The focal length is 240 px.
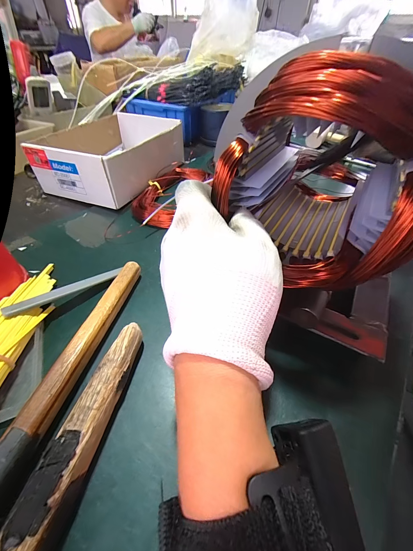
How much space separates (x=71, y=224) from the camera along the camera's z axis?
1.177ft

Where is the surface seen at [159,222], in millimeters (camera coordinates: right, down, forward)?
(-70, -78, 355)

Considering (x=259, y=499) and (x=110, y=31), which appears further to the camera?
(x=110, y=31)

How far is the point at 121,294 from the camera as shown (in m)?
0.243

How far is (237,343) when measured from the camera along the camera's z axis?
0.116 metres

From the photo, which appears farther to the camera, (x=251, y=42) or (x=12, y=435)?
(x=251, y=42)

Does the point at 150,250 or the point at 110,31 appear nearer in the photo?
the point at 150,250

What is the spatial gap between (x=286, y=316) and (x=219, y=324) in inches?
4.37

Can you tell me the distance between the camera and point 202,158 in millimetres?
557

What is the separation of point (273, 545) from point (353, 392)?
0.155 meters

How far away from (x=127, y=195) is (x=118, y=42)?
1.715 metres

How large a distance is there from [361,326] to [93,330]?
0.232 m

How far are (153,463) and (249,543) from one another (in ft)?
0.340

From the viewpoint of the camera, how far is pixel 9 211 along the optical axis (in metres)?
0.389

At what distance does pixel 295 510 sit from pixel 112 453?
130 mm

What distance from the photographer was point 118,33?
4.905 ft

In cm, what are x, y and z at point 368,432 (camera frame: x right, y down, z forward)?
(12.2, 11.8, 17.9)

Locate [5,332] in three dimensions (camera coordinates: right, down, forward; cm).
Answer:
(-17.0, 4.8, 20.2)

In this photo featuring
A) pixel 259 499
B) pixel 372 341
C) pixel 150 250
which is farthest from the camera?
pixel 150 250

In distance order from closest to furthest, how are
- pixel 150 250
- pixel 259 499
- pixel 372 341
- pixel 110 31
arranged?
pixel 259 499 < pixel 372 341 < pixel 150 250 < pixel 110 31

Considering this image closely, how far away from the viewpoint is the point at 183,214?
0.150 meters

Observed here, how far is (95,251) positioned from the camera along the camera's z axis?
318 millimetres

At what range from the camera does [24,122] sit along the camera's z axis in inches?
21.09
